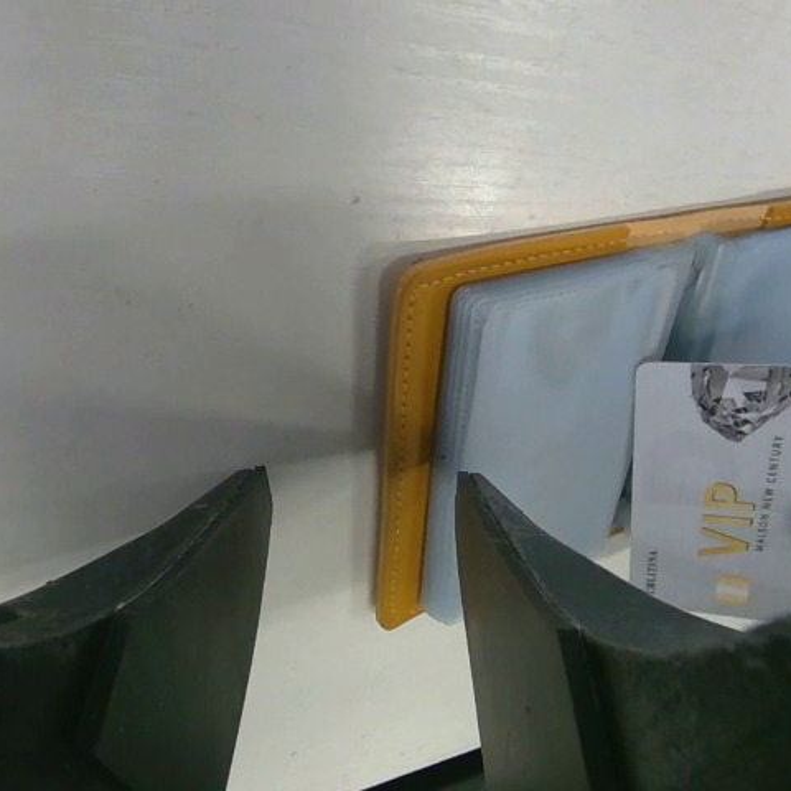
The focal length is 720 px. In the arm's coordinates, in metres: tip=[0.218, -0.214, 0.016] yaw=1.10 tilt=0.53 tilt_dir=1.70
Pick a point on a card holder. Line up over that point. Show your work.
Card holder: pixel (557, 330)
Where the gripper would land: (344, 456)
Error right in the image ≈ 0.044 m
Error up in the image ≈ 0.027 m
Image right, in the arm's axes = (cos(yaw), sin(yaw)) = (cos(1.10), sin(1.10)) = (0.454, 0.891)
Image up, in the arm's axes = (-sin(yaw), cos(yaw)) = (-0.891, 0.454)
Move = error right × image right + error up × image up = 0.044 × (0.454, 0.891) + 0.027 × (-0.891, 0.454) = (-0.004, 0.051) m
New position = tip + move = (0.218, -0.214) + (-0.004, 0.051) = (0.214, -0.163) m
Distance to move = √((-0.004)² + 0.051²) = 0.051 m
Already lined up (within 0.02 m)? 0.051 ≥ 0.02, so no
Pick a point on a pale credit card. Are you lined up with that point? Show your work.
Pale credit card: pixel (757, 435)
Where the gripper would land: (344, 456)
Error right in the image ≈ 0.094 m
Error up in the image ≈ -0.005 m, after correcting for the viewing angle (in raw pixels, the point is above the landing spot)
Image right, in the arm's axes = (cos(yaw), sin(yaw)) = (cos(1.10), sin(1.10)) = (0.454, 0.891)
Image up, in the arm's axes = (-sin(yaw), cos(yaw)) = (-0.891, 0.454)
Move = error right × image right + error up × image up = 0.094 × (0.454, 0.891) + (-0.005) × (-0.891, 0.454) = (0.047, 0.081) m
New position = tip + move = (0.218, -0.214) + (0.047, 0.081) = (0.265, -0.133) m
Distance to move = √(0.047² + 0.081²) = 0.094 m
Lined up (within 0.02 m)? 0.094 ≥ 0.02, so no
